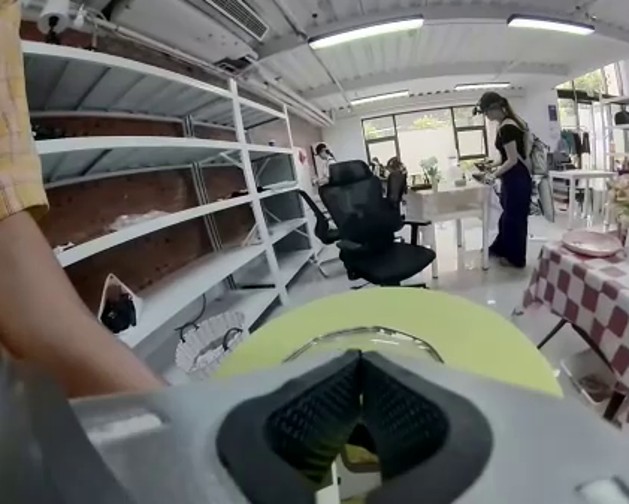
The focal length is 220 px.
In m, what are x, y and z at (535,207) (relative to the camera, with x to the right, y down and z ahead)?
(3.740, -0.747, 2.736)

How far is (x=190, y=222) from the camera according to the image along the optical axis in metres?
2.010

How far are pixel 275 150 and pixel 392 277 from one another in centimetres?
185.6

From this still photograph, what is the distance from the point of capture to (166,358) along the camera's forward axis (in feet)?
4.719

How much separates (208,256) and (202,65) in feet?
6.413

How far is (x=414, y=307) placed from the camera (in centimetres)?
47.5

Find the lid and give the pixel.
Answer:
(360, 344)

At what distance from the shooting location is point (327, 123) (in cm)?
475.4

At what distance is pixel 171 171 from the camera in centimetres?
181.7

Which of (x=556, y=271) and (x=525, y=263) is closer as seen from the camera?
(x=556, y=271)

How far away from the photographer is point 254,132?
9.484 feet

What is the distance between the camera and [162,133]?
1683 millimetres

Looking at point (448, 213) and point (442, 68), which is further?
point (442, 68)

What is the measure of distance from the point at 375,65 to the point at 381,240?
11.379 ft

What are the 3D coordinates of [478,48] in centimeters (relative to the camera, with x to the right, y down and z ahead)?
(246.6, -327.3, 222.6)

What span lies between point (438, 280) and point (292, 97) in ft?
11.788

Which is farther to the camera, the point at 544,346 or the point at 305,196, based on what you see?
the point at 305,196

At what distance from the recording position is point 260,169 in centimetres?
285.8
